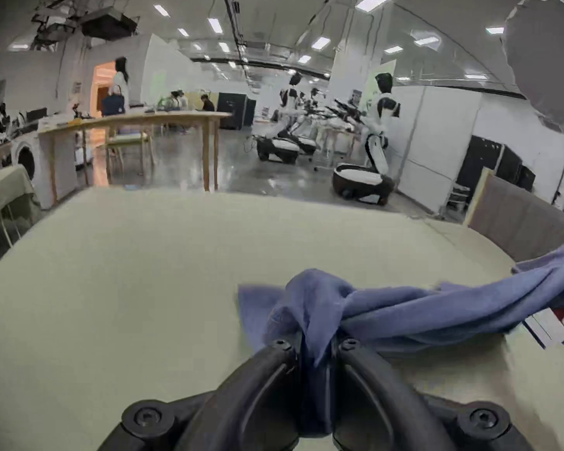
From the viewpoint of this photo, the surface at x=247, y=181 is 2.56 metres away.
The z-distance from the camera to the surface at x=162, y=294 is 0.37 metres.
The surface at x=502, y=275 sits 0.54 metres from the camera.
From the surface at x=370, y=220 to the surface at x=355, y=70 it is 5.65 metres.
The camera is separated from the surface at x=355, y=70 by 4.55 metres.
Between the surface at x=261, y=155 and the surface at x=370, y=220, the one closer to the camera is the surface at x=370, y=220.
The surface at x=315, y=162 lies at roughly 4.05 metres from the camera.
